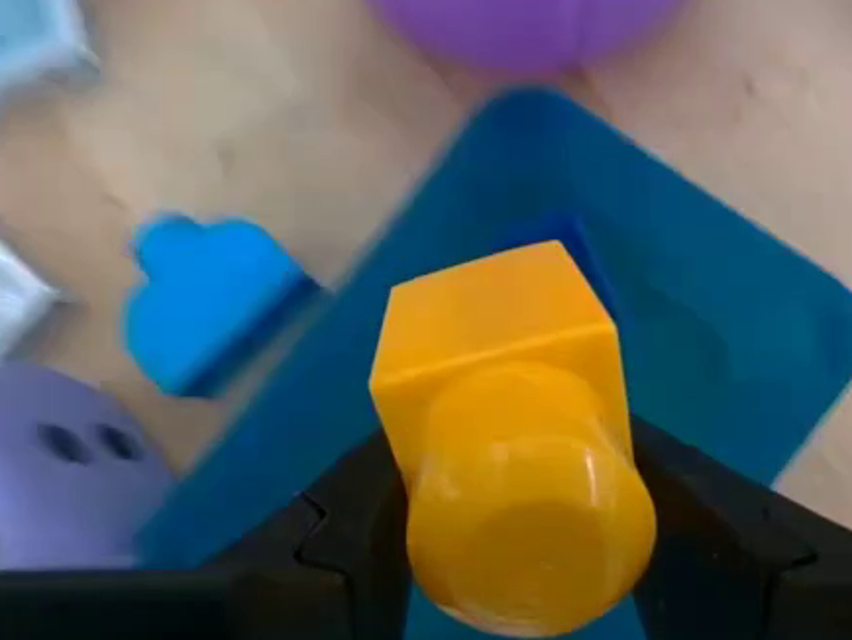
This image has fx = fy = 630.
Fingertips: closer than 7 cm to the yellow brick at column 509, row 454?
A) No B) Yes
B)

